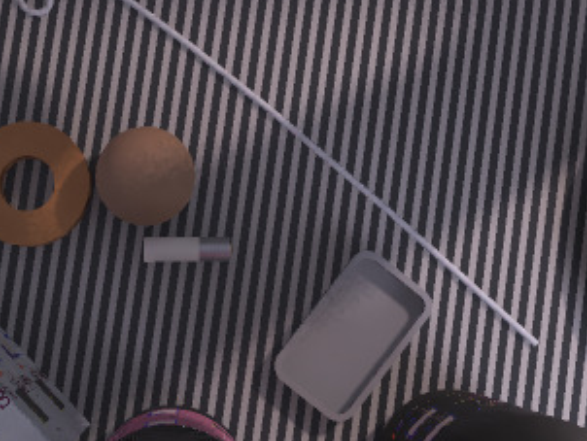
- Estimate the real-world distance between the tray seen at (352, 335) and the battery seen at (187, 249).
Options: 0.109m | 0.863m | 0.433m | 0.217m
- 0.109m
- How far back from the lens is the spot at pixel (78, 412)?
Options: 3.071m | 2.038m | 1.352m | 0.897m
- 0.897m
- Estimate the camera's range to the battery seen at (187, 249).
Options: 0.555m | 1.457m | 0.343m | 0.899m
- 0.899m
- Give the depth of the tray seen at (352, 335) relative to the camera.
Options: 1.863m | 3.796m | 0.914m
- 0.914m
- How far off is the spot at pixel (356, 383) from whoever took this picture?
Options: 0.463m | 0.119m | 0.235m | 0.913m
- 0.913m
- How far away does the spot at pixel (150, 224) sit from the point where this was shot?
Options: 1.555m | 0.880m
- 0.880m
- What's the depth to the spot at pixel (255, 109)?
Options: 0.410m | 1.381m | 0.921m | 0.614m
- 0.921m
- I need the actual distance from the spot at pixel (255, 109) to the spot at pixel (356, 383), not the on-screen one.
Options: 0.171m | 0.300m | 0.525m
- 0.171m
